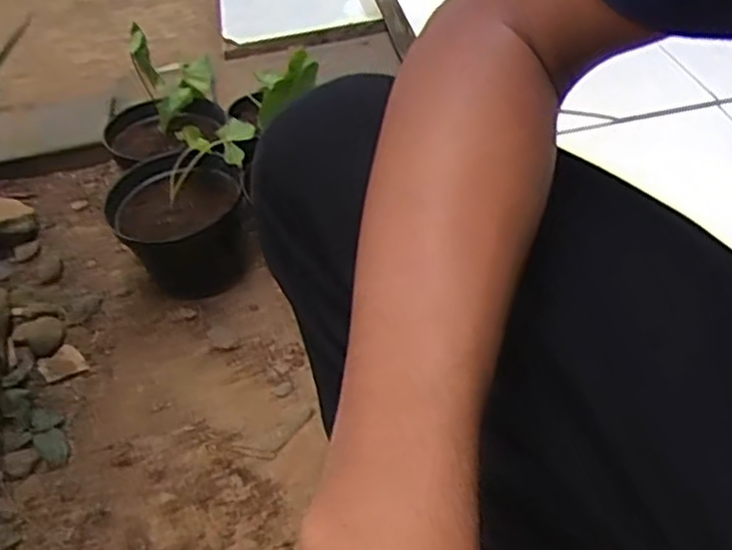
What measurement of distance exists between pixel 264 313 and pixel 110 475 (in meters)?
0.26

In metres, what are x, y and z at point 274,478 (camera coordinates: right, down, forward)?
(-0.095, 0.209, 0.772)

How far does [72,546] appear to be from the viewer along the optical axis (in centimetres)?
71.4

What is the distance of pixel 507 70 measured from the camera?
294mm

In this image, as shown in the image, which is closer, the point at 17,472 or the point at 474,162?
the point at 474,162

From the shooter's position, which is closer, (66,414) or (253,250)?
(66,414)

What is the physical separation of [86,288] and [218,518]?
0.38 m

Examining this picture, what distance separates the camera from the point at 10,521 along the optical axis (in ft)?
2.41

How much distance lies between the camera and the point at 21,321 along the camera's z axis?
3.051 feet

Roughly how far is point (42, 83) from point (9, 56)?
6.0 cm

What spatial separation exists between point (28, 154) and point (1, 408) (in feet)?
1.51

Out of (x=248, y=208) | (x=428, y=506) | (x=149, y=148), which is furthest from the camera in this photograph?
(x=149, y=148)

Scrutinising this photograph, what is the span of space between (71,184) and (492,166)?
0.94 metres

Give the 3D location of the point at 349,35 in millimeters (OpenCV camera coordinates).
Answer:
(-27, -395, 1238)

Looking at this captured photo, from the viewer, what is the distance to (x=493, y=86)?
0.29 metres

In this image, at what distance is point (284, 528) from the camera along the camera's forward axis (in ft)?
2.39

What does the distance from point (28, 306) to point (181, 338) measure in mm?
200

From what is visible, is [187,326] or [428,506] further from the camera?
[187,326]

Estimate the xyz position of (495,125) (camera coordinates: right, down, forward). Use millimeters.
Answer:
(50, -57, 288)

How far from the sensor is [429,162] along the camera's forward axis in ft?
0.94

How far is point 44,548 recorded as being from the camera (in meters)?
0.72

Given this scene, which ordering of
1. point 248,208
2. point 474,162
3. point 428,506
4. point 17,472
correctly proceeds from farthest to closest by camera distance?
1. point 248,208
2. point 17,472
3. point 474,162
4. point 428,506

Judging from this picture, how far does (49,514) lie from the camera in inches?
29.21
